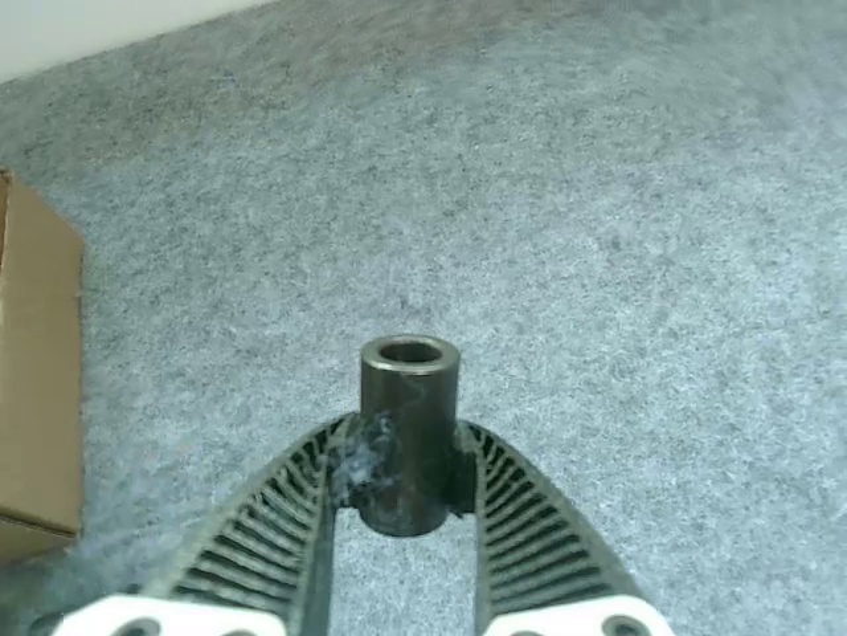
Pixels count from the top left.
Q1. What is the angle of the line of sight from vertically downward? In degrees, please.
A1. About 30 deg

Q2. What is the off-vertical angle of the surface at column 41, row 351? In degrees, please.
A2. About 2 deg

